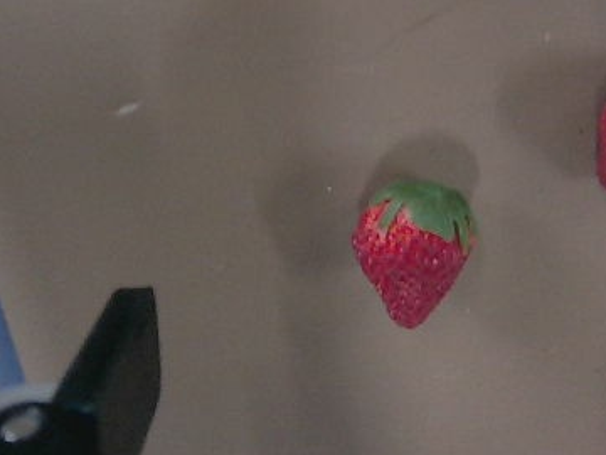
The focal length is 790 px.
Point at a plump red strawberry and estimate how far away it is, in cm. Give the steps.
Position in the image: (413, 238)
Edge pixels: (375, 289), (453, 191)
Apparent size = √((453 − 375)² + (289 − 191)²) = 125 px
Real size ≈ 3.3 cm
Distance = focal length × real size ÷ apparent size = 790 × 3.3 ÷ 125 = 20.9 cm
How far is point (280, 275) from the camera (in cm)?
22.8
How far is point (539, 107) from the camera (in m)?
0.217
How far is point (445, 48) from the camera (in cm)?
20.7
